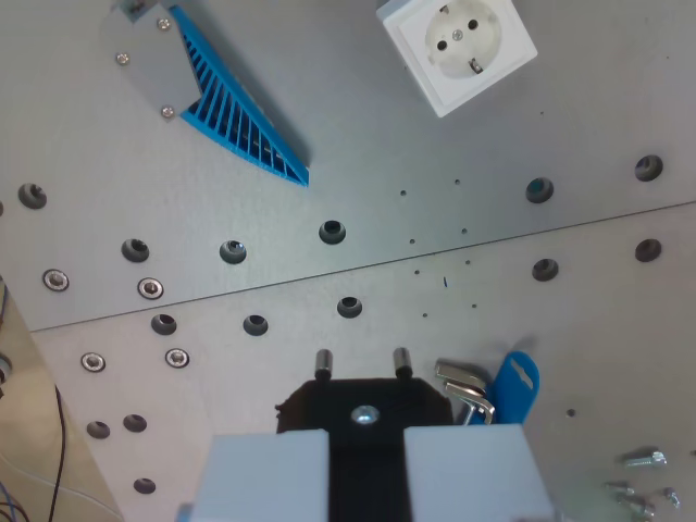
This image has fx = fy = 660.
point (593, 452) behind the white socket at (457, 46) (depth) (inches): 7
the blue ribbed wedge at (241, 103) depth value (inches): 15
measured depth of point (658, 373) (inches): 20
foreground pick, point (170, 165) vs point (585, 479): point (170, 165)
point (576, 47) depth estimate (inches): 16
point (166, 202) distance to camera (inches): 17
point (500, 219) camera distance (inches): 18
